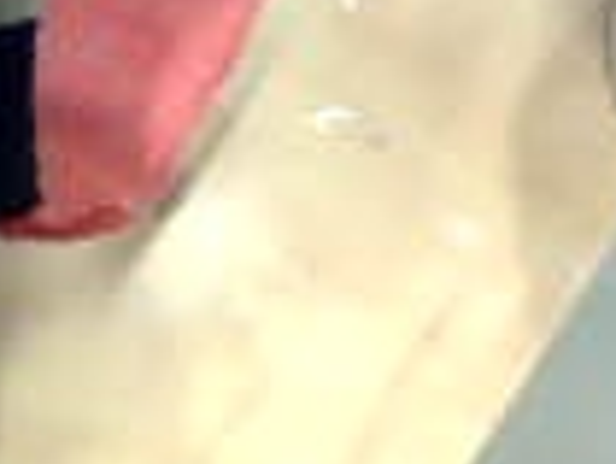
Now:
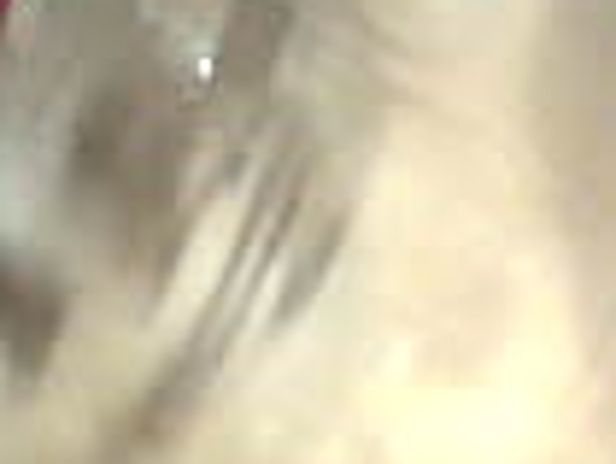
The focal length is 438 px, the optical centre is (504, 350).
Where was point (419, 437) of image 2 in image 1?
[433, 290]
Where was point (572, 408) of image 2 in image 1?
[510, 295]
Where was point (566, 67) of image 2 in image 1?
[531, 113]
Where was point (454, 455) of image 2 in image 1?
[447, 306]
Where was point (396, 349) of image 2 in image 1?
[431, 240]
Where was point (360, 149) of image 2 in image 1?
[433, 143]
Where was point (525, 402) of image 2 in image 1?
[486, 284]
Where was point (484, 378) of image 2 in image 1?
[468, 265]
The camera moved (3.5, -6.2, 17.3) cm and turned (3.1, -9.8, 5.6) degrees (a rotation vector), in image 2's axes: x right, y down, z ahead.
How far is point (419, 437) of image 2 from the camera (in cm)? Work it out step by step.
Same point in image 1: (433, 290)
Lens distortion: small
Corrected for the turn = (433, 290) rotated by (-3.1, 9.8, -5.6) degrees = (504, 318)
Parallax in y = 318 - 437 = -119 px
Pixels from centre = 318 - 350 = -32 px
Depth = (focal length * move down - pixels from centre * move ahead) / parallax = (438 * (-6.2) - (-32) * 17.3) / (-119) = (-2715.6 - (-553.6)) / (-119) = -2162 / (-119) = 18.2 cm
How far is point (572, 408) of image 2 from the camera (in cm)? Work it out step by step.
Same point in image 1: (510, 295)
Lens distortion: small
Corrected for the turn = (510, 295) rotated by (-3.1, 9.8, -5.6) degrees = (581, 314)
Parallax in y = 314 - 408 = -94 px
Pixels from centre = 314 - 350 = -36 px
Depth = (focal length * move down - pixels from centre * move ahead) / parallax = (438 * (-6.2) - (-36) * 17.3) / (-94) = (-2715.6 - (-622.8)) / (-94) = -2092.8 / (-94) = 22.3 cm
